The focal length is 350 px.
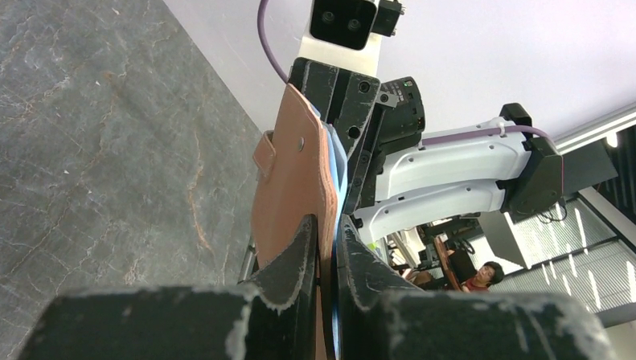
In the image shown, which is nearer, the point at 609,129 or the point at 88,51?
the point at 88,51

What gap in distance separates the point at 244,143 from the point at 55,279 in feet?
1.280

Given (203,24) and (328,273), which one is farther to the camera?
(203,24)

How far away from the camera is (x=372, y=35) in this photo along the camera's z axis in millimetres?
250

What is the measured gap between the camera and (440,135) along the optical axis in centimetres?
39.4

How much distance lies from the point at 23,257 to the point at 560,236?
4.959m

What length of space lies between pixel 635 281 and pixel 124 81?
14.999ft

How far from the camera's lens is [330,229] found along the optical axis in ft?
0.377

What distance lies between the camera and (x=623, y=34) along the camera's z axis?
2.017ft

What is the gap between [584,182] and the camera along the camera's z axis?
2.800 feet

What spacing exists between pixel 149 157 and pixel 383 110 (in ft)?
0.901

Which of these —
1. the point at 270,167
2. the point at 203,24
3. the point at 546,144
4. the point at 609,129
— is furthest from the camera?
the point at 609,129

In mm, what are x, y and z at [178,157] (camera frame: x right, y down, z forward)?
(-174, -29, 441)

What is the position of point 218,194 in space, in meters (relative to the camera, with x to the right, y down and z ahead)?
(-0.136, 0.019, 0.481)

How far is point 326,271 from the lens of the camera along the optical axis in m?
0.089

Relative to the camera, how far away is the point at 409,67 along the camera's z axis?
0.662 metres

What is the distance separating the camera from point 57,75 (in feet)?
1.096

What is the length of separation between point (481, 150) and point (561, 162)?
9.3 centimetres

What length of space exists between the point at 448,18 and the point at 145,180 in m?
0.563

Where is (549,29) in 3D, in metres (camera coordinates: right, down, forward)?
(0.427, -0.278, 0.616)

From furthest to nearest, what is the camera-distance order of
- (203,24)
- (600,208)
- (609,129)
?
1. (600,208)
2. (609,129)
3. (203,24)

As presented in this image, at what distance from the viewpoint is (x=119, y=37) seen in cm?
43.8

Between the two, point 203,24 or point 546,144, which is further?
point 203,24
